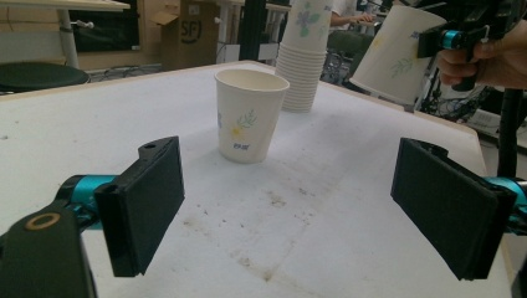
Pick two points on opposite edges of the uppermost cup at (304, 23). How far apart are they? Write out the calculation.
True size: about 5.6 cm
Edges: (288, 21), (328, 26)
Apparent size = sqrt((328 - 288)^2 + (26 - 21)^2) = 40 px
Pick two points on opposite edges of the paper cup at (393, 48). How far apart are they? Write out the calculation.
True size: about 5.7 cm
Edges: (373, 40), (428, 64)
Apparent size = sqrt((428 - 373)^2 + (64 - 40)^2) = 60 px
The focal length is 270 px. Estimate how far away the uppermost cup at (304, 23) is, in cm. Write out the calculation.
Depth = focal length * true size / apparent size = 270 * 5.6 / 40 = 37.8 cm
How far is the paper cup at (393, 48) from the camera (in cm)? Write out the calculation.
Depth = focal length * true size / apparent size = 270 * 5.7 / 60 = 25.6 cm
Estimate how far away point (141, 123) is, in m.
0.317
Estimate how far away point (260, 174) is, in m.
0.266
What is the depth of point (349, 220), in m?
0.228
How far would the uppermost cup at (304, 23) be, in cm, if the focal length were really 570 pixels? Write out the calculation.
Depth = focal length * true size / apparent size = 570 * 5.6 / 40 = 79.8 cm
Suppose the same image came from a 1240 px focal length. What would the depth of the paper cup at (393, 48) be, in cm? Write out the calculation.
Depth = focal length * true size / apparent size = 1240 * 5.7 / 60 = 117.8 cm
